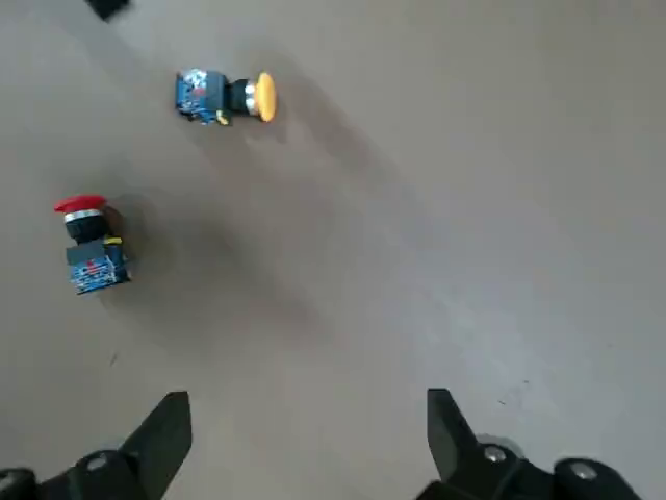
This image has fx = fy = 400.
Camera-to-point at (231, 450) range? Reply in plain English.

Roughly 34.4 cm.

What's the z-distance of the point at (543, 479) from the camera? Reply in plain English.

Maybe 9.5 cm.

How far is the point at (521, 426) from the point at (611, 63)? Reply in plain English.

It's about 33.7 cm.

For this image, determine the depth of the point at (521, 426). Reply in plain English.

35.0 cm or so.

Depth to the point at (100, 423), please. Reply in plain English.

I'd say 34.3 cm.

